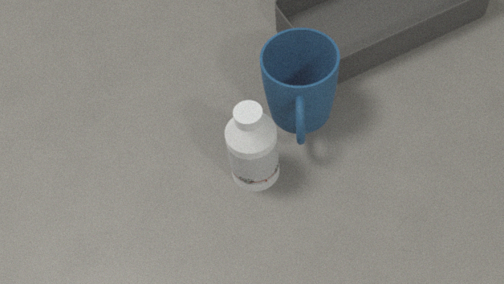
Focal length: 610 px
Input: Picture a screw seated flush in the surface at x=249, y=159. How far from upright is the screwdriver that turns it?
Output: 90°
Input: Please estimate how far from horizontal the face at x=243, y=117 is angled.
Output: 0°
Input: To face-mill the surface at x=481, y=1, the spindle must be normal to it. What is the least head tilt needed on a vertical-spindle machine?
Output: 90°
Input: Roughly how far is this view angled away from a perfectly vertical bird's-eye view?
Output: 35°
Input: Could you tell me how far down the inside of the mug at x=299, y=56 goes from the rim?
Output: 9 centimetres
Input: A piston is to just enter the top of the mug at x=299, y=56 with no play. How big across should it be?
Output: 8 centimetres
